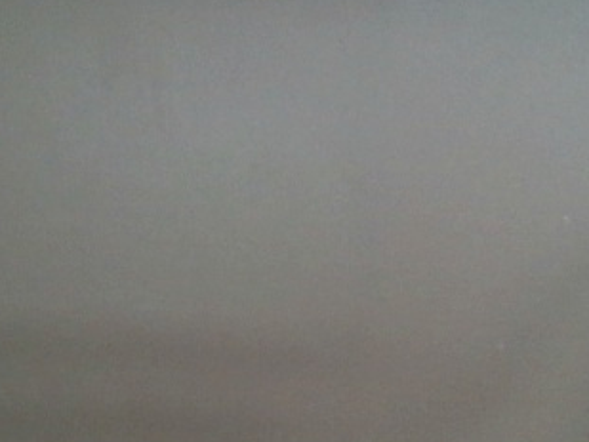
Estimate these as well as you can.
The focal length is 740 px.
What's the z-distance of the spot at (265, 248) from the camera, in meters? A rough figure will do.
0.62 m
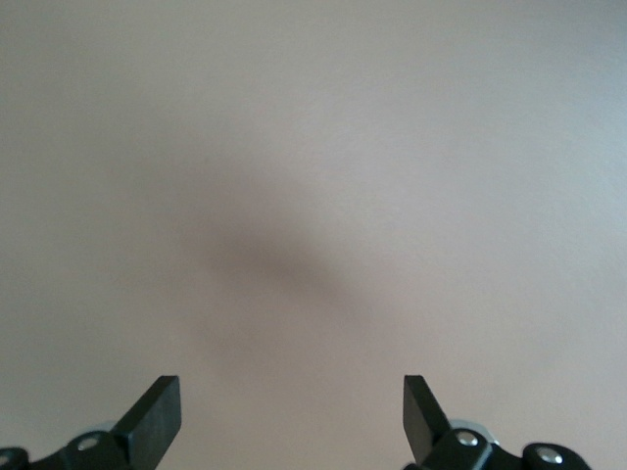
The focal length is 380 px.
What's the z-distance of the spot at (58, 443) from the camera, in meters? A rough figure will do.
0.31 m
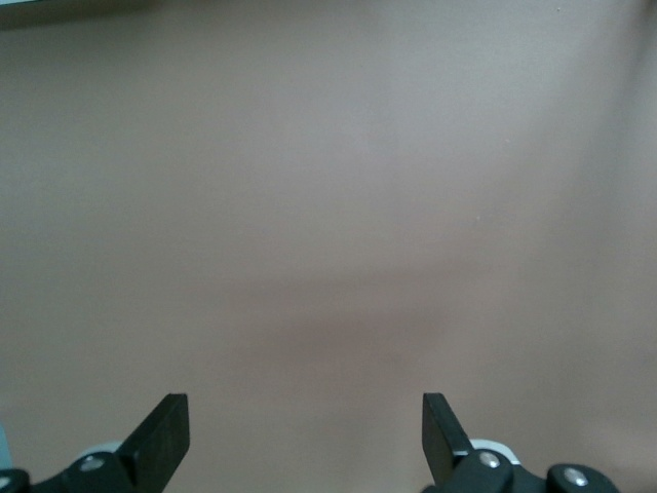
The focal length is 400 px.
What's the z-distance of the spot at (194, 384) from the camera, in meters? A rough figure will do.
0.71 m
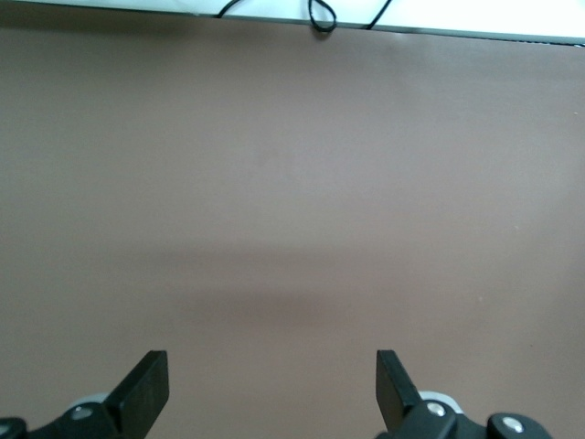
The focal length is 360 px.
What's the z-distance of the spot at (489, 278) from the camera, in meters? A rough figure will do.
0.56 m
